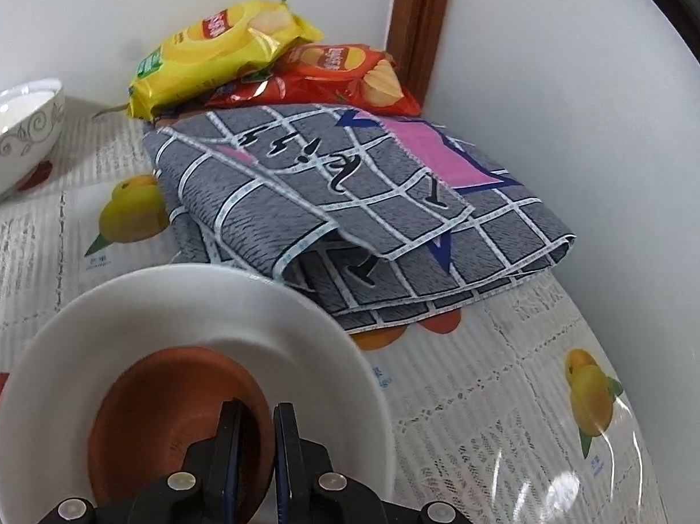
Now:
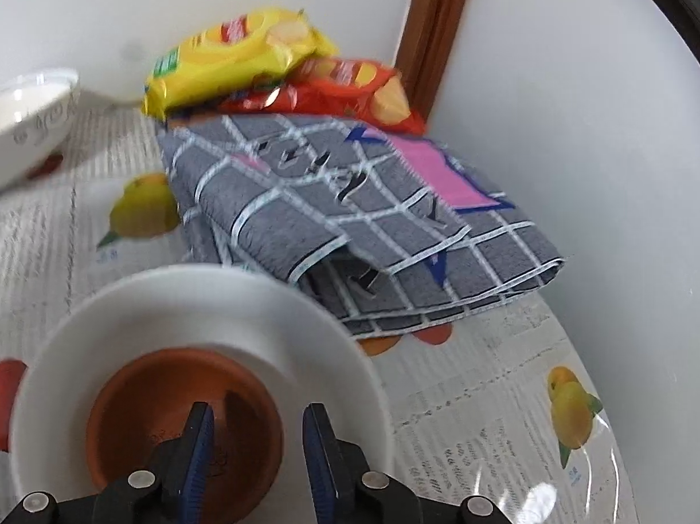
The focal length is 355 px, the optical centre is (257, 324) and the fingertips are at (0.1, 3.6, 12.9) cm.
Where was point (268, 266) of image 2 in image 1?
[251, 259]
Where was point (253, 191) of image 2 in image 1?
[235, 183]
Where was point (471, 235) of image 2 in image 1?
[475, 215]
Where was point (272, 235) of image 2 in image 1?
[253, 226]
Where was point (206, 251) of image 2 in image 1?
[194, 250]
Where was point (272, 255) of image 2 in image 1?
[254, 247]
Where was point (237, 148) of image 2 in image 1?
[222, 142]
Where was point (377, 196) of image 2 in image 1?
[373, 180]
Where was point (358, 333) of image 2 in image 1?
[359, 326]
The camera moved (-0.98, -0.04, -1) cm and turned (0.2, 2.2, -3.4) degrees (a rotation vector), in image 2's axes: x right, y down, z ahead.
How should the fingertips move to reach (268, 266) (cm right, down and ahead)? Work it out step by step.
Same point in image 1: (251, 259)
Lens distortion: small
With the camera's turn undone = (251, 259) rotated by (-0.2, -2.2, 3.4) degrees = (241, 260)
Parallax in x = 241 - 268 = -27 px
Pixels from centre = 241 - 257 = -16 px
Depth = (focal length · move right - pixels from centre · move ahead) / parallax = (355 · (-0.98) - (-16) · (-1)) / (-27) = (-347.9 - 16) / (-27) = -363.9 / (-27) = 13.5 cm
Right of the camera = (x - centre x) · depth / focal length = (268 - 257) · 13.5 / 355 = 0.4 cm
Down from the camera = (y - centre y) · depth / focal length = (266 - 324) · 13.5 / 355 = -2.2 cm
From the fingertips = (right, down, depth) - fingertips = (0.4, -2.2, 13.5) - (0.1, 3.6, 12.9) = (0.3, -5.8, 0.6) cm
Between the fingers? no
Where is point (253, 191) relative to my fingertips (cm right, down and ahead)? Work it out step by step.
Same point in image 1: (235, 183)
Lens distortion: small
With the camera's turn undone = (235, 183) rotated by (-0.2, -2.2, 3.4) degrees = (230, 183)
Parallax in x = 230 - 253 = -23 px
Pixels from centre = 230 - 257 = -27 px
Depth = (focal length · move right - pixels from centre · move ahead) / parallax = (355 · (-0.98) - (-27) · (-1)) / (-23) = (-347.9 - 27) / (-23) = -374.9 / (-23) = 16.3 cm
Right of the camera ≈ -0.2 cm
Down from the camera ≈ -6.4 cm
From the fingertips = (right, down, depth) - fingertips = (-0.2, -6.4, 16.3) - (0.1, 3.6, 12.9) = (-0.3, -10.0, 3.4) cm
Between the fingers? no
